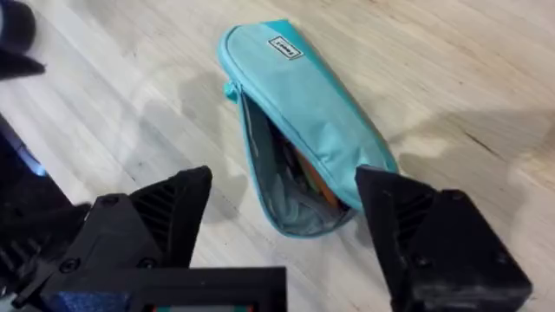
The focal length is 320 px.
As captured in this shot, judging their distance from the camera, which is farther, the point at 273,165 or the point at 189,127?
the point at 189,127

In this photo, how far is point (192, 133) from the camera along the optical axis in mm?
431

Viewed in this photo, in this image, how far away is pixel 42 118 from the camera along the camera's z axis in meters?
0.58

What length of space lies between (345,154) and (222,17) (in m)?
0.25

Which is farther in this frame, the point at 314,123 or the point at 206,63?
the point at 206,63

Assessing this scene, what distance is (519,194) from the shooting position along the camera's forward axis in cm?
27.8

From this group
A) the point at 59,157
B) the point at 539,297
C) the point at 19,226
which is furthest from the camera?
the point at 59,157

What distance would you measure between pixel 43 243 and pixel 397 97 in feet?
1.03

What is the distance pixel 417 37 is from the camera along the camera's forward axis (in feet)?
1.00

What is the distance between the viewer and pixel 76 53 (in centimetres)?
52.8

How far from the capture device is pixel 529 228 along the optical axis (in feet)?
0.90

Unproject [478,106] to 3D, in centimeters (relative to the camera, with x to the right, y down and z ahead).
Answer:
(17.8, -4.1, 28.7)

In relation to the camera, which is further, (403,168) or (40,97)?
(40,97)

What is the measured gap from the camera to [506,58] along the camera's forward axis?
277 mm

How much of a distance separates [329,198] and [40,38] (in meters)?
0.60

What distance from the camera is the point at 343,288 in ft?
1.15

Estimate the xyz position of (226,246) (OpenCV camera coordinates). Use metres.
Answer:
(-0.071, 0.125, 0.415)

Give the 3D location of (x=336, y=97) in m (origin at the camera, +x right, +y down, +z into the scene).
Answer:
(0.051, -0.050, 0.295)

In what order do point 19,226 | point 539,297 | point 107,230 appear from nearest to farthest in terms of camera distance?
point 107,230
point 19,226
point 539,297

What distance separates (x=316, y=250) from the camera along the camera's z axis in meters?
0.36

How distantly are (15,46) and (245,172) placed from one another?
50.9 cm

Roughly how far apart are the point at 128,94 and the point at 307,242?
34.2 centimetres

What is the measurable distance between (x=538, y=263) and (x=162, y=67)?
479 millimetres
